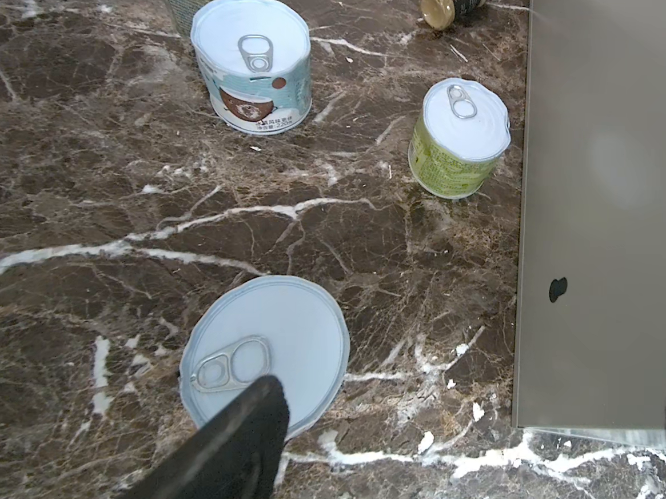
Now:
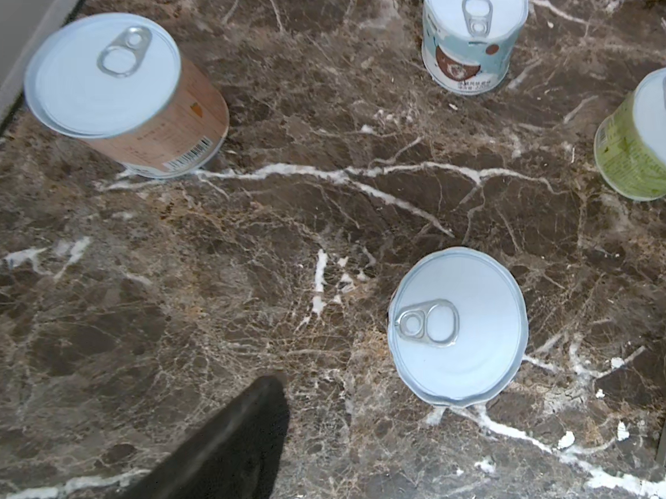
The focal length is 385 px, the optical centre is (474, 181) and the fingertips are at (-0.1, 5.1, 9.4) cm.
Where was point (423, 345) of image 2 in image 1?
[229, 392]
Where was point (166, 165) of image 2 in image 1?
out of view
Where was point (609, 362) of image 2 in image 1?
[454, 351]
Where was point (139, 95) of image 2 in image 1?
out of view
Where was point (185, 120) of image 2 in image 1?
out of view
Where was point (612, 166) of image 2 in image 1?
[424, 173]
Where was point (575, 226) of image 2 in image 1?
[402, 235]
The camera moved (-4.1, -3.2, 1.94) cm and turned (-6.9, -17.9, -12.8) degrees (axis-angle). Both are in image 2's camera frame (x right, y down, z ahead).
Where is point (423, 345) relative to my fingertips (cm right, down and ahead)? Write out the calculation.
Match in image 1: (229, 392)
Lens distortion: small
Corrected for the turn = (229, 392) rotated by (6.9, 17.9, 12.8) degrees = (353, 276)
Shift in x = 353 − 423 = -70 px
Pixels from centre = 353 − 474 = -121 px
Depth = (focal length × move right − pixels from centre × move ahead) ÷ shift = (385 × (-4.1) − (-121) × 1.94) ÷ (-70) = (-1578.5 − (-234.74)) ÷ (-70) = -1343.76 ÷ (-70) = 19.2 cm
Right of the camera ≈ -2.5 cm
Down from the camera ≈ 7.6 cm
Offset = (right, down, depth) − fingertips = (-2.5, 7.6, 19.2) − (-0.1, 5.1, 9.4) = (-2.4, 2.5, 9.8) cm
Would closing now pinch that exact spot? no
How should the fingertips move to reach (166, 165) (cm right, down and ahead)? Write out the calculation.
Match in image 1: out of view, so can't triangulate
Depth ≈ 24.9 cm
Right of the camera = (x − centre x) × depth ÷ focal length = (166 − 474) × 24.9 ÷ 385 = -19.9 cm
Down from the camera = (y − centre y) × depth ÷ focal length = (165 − 181) × 24.9 ÷ 385 = -1.0 cm
Offset = (right, down, depth) − fingertips = (-19.9, -1.0, 24.9) − (-0.1, 5.1, 9.4) = (-19.8, -6.1, 15.5) cm
Would closing now pinch that exact spot? no
